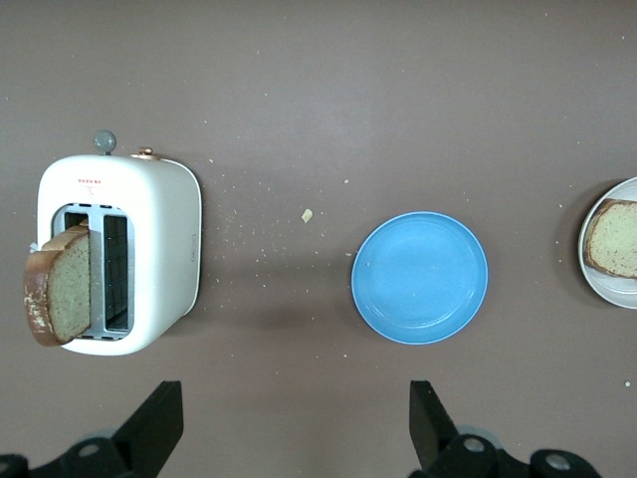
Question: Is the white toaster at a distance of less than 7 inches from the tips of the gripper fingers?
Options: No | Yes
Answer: No

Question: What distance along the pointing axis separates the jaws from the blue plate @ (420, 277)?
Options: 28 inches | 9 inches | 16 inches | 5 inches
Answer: 16 inches

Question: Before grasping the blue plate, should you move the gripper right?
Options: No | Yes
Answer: Yes

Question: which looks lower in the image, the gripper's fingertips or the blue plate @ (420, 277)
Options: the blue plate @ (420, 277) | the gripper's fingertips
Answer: the gripper's fingertips

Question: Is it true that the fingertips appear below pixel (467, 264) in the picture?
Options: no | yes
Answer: yes

